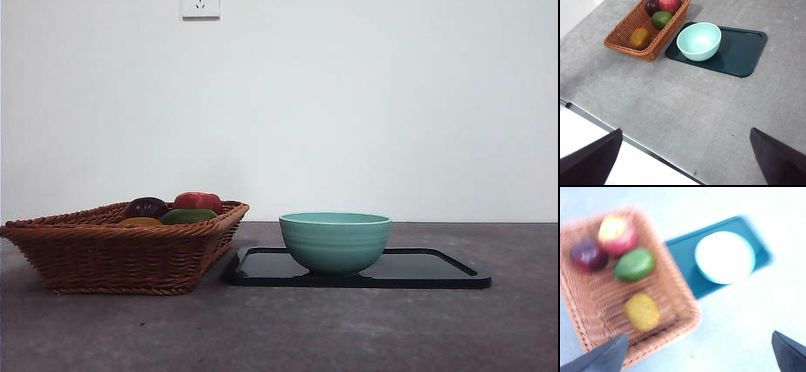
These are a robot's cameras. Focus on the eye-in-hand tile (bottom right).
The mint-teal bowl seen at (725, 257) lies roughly 13.8 inches from the fingertips.
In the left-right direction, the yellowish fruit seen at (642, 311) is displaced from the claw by 4.1 inches to the left.
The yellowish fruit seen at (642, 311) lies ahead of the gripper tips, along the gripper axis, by 8.2 inches.
